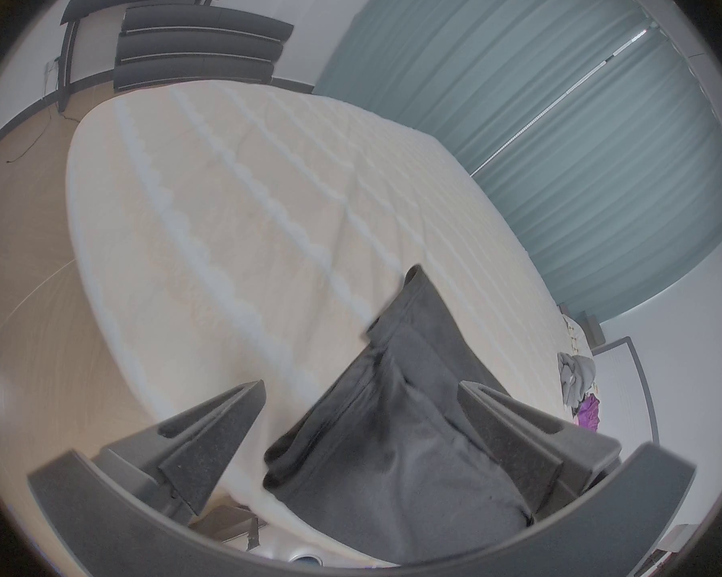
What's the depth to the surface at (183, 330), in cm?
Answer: 9.5
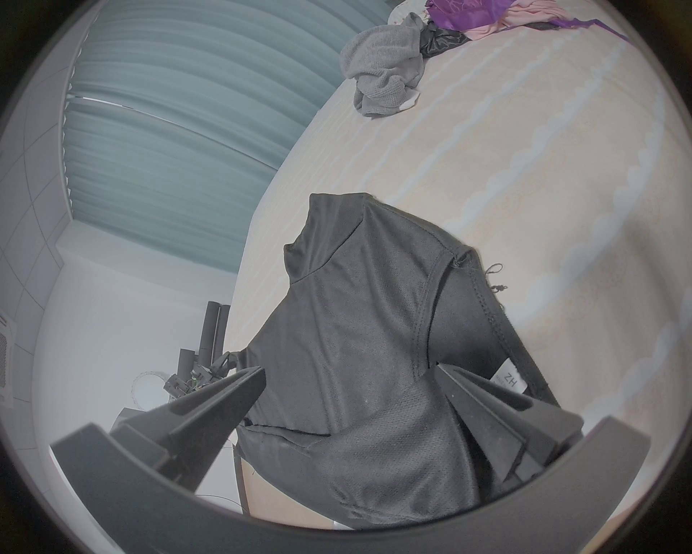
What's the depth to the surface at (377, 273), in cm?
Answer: 16.7
